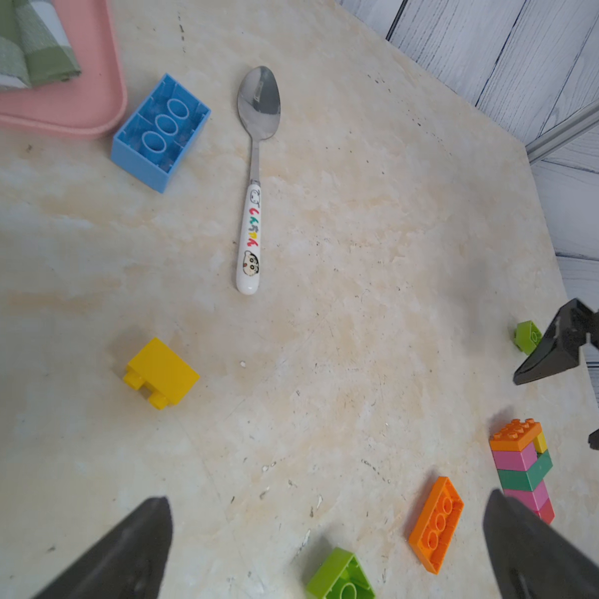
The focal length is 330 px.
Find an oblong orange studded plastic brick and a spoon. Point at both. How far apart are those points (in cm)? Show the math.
Oblong orange studded plastic brick: at (434, 529), depth: about 27.5 cm
Spoon: at (257, 101), depth: about 26.9 cm
Offset in the image plane: about 35.5 cm
Depth offset = 27.5 - 26.9 = 0.6 cm
Total distance = sqrt(offset in the image plane^2 + depth offset^2) = sqrt(35.5^2 + 0.6^2) = 35.5 cm
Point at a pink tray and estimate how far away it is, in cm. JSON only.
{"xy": [78, 109], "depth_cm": 19.6}
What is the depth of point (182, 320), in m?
0.207
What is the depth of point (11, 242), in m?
0.166
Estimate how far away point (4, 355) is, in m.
0.155
